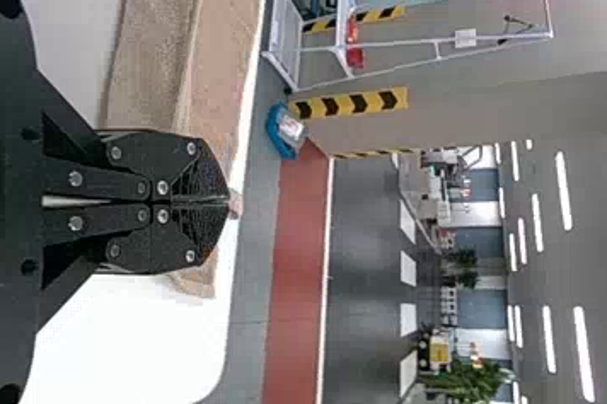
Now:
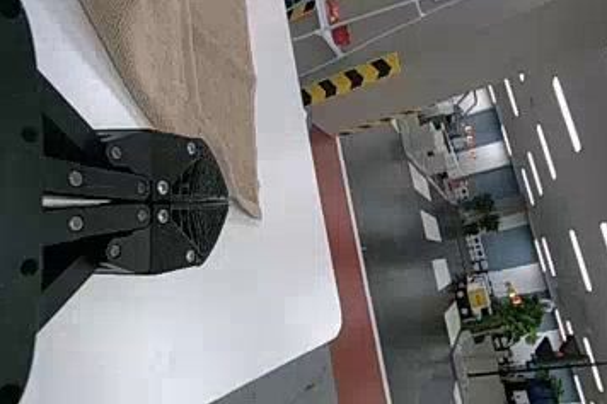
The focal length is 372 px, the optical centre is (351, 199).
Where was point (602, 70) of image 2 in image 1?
[606, 157]
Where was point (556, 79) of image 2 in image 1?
[561, 154]
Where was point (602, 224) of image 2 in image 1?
[577, 308]
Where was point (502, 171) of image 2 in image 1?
[491, 231]
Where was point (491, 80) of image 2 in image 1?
[496, 140]
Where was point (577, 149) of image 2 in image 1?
[567, 227]
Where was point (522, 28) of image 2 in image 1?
[535, 94]
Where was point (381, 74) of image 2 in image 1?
[386, 105]
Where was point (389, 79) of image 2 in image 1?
[393, 112]
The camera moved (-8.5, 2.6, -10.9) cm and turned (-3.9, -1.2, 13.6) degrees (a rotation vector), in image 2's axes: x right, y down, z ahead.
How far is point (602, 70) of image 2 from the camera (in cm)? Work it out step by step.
Same point in image 1: (606, 157)
Lens distortion: small
Without the rotation = (606, 157) rotated by (3.9, 1.2, -13.6) degrees = (601, 69)
Shift in x = 601 - 602 = -1 px, too small to triangulate
Depth by eye: about 415.9 cm
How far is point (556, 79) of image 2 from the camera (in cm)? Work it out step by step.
Same point in image 1: (561, 154)
Lens distortion: small
Without the rotation = (561, 154) rotated by (3.9, 1.2, -13.6) degrees = (555, 77)
Shift in y = 77 - 79 = -2 px, too small to triangulate
Depth by eye: about 583.9 cm
